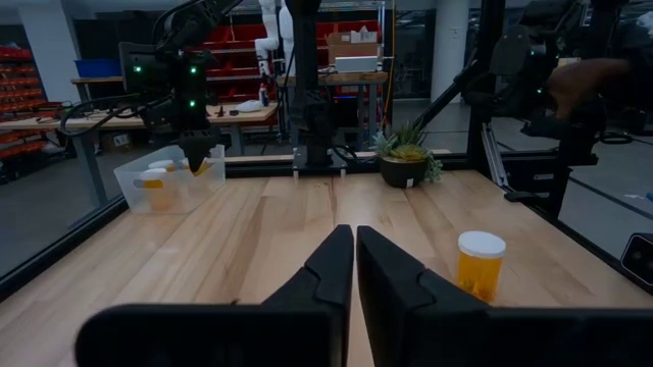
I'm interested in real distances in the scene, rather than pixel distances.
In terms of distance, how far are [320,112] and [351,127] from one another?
232.7cm

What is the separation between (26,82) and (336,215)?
4251 millimetres

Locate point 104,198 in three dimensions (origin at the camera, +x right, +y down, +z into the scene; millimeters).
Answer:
(-1553, 85, 2264)

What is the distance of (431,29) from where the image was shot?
4.433 metres

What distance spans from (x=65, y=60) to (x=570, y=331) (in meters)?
4.744

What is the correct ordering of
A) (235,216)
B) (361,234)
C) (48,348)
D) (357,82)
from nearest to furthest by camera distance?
(361,234) < (48,348) < (235,216) < (357,82)

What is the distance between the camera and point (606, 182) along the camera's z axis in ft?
8.481

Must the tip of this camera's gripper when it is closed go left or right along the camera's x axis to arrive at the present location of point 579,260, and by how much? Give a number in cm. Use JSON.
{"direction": "right", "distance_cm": 30.6}

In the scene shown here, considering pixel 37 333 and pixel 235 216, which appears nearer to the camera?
pixel 37 333

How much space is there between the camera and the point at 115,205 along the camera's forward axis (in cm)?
60.1

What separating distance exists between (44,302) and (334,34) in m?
2.472

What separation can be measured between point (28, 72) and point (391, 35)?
3.757 m

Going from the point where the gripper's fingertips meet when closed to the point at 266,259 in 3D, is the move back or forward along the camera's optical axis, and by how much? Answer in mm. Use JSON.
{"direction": "forward", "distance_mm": 335}

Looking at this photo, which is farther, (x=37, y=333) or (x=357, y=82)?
(x=357, y=82)

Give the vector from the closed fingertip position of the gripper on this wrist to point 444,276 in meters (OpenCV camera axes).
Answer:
(0.128, 0.090, 0.285)

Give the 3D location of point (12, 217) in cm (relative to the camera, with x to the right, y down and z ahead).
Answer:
(-231.9, 23.2, 239.7)

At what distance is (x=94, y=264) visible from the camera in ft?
1.464

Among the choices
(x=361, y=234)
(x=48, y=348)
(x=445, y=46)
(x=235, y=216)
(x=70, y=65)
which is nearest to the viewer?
(x=361, y=234)

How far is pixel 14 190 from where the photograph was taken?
2.940 m

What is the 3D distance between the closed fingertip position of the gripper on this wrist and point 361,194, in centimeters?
53.9

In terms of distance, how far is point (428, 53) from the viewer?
4.507 meters

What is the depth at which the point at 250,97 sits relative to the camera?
341.5 centimetres

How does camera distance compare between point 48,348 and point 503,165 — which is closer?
point 48,348

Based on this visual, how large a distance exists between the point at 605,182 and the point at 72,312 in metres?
3.330

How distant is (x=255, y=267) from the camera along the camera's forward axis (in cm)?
42.7

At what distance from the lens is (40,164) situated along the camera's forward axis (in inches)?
135.71

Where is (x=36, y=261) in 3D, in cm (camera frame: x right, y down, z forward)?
(-39.1, 10.1, 43.6)
